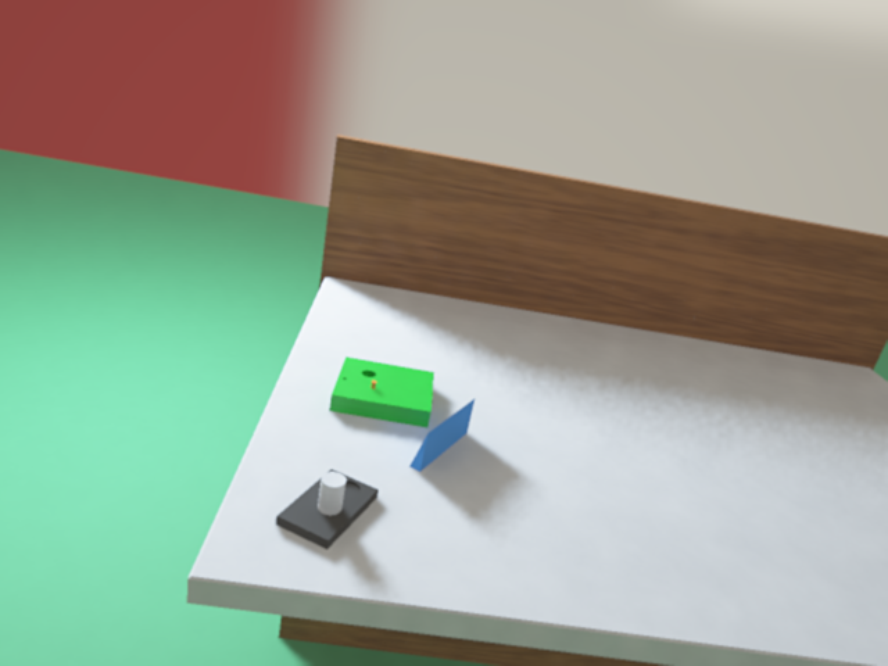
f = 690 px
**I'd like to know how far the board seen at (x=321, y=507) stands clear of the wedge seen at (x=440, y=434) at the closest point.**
68 mm

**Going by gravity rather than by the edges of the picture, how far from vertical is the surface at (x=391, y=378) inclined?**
90°

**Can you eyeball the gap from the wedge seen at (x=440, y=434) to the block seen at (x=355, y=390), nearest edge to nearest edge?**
26 mm

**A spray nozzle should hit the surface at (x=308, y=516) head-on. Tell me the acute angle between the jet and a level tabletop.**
90°

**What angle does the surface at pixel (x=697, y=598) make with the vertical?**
90°

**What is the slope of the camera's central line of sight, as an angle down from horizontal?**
23°

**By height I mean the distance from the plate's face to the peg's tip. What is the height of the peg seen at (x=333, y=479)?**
32 mm

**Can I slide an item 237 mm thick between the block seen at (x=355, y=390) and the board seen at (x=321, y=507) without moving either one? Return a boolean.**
false

